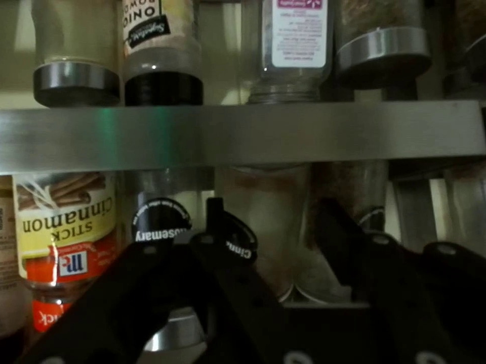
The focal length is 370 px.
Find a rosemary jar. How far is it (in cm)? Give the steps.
Pixel: (75, 23)
Endpoints: (36, 53), (116, 52)
Size in the image = √((116 − 36)² + (53 − 52)²) = 80 px
True size ≈ 4.0 cm
Depth = focal length × true size ÷ size in the image = 370 × 4.0 ÷ 80 = 18.5 cm
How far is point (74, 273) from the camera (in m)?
0.16
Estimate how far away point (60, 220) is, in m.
0.16
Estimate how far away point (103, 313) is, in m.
0.09
